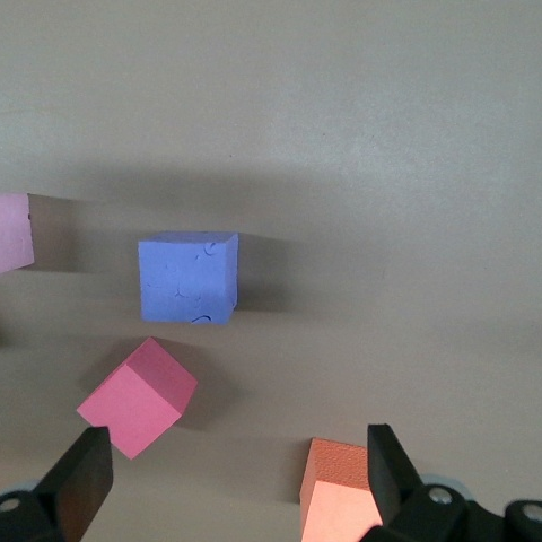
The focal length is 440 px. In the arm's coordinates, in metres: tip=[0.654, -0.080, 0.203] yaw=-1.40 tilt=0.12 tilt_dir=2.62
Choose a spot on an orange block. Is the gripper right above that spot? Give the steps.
Orange block: at (340, 513)
Where the gripper would land: (272, 292)
Error right in the picture ≈ 0.056 m
Error up in the picture ≈ -0.165 m
Picture right, in the arm's axes = (cos(yaw), sin(yaw)) = (cos(-1.40), sin(-1.40)) = (0.170, -0.985)
Picture up, in the arm's axes = (-sin(yaw), cos(yaw)) = (0.985, 0.170)
Move = error right * picture right + error up * picture up = 0.056 * (0.170, -0.985) + (-0.165) * (0.985, 0.170) = (-0.153, -0.083) m
Goal = tip + move = (0.654, -0.080) + (-0.153, -0.083) = (0.501, -0.163) m
Length of the move = sqrt((-0.153)^2 + (-0.083)^2) = 0.174 m
Lined up (within 0.02 m)? 0.174 >= 0.02, so no
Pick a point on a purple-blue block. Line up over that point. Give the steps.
Purple-blue block: at (188, 265)
Where the gripper would land: (272, 292)
Error right in the picture ≈ -0.055 m
Error up in the picture ≈ 0.034 m
Picture right, in the arm's axes = (cos(yaw), sin(yaw)) = (cos(-1.40), sin(-1.40)) = (0.170, -0.985)
Picture up, in the arm's axes = (-sin(yaw), cos(yaw)) = (0.985, 0.170)
Move = error right * picture right + error up * picture up = -0.055 * (0.170, -0.985) + 0.034 * (0.985, 0.170) = (0.024, 0.060) m
Goal = tip + move = (0.654, -0.080) + (0.024, 0.060) = (0.678, -0.020) m
Length of the move = sqrt(0.024^2 + 0.060^2) = 0.065 m
Lined up before the move (within 0.02 m)? 0.065 >= 0.02, so no
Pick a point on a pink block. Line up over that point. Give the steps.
Pink block: at (145, 395)
Where the gripper would land: (272, 292)
Error right in the picture ≈ -0.094 m
Error up in the picture ≈ -0.067 m
Picture right, in the arm's axes = (cos(yaw), sin(yaw)) = (cos(-1.40), sin(-1.40)) = (0.170, -0.985)
Picture up, in the arm's axes = (-sin(yaw), cos(yaw)) = (0.985, 0.170)
Move = error right * picture right + error up * picture up = -0.094 * (0.170, -0.985) + (-0.067) * (0.985, 0.170) = (-0.082, 0.081) m
Goal = tip + move = (0.654, -0.080) + (-0.082, 0.081) = (0.572, 0.001) m
Length of the move = sqrt((-0.082)^2 + 0.081^2) = 0.115 m
Lined up before the move (within 0.02 m)? 0.115 >= 0.02, so no
